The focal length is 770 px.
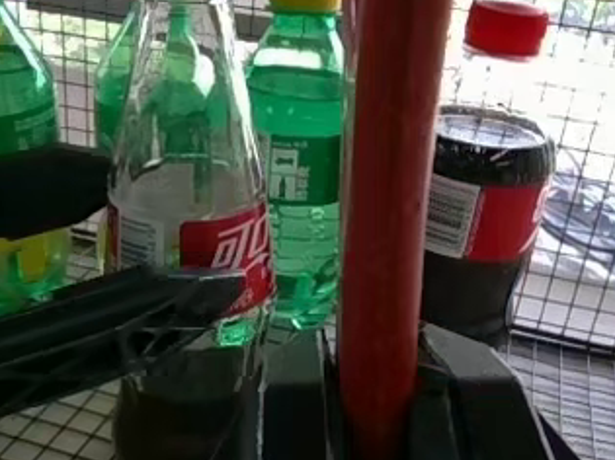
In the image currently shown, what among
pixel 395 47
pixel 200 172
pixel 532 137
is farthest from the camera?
pixel 532 137

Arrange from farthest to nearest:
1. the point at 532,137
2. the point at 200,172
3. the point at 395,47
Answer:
1. the point at 532,137
2. the point at 200,172
3. the point at 395,47

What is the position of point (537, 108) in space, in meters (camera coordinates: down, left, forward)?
(-0.045, -0.086, 0.295)

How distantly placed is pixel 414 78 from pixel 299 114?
9.62 inches

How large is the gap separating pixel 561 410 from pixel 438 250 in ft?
0.33

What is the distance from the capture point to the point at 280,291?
1.119ft

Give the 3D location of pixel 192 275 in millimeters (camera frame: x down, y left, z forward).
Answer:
(13, 32, 214)

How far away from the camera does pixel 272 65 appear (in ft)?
1.03

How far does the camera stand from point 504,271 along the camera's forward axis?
30.2cm

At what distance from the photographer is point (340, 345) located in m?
0.07

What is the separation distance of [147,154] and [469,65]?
0.419 feet

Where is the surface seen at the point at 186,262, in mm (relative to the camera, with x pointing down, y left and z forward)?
(10, 36, 228)

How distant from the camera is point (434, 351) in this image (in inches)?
3.20

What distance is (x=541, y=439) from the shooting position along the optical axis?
7.0 centimetres

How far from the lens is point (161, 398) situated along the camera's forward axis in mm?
250

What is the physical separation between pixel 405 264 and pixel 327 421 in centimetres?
1.7

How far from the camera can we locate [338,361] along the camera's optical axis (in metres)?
0.07

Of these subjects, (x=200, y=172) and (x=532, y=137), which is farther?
(x=532, y=137)

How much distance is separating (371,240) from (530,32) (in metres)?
0.23

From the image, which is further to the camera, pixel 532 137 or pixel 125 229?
pixel 532 137

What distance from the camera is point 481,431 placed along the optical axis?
6.9 centimetres

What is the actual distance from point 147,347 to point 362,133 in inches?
5.83
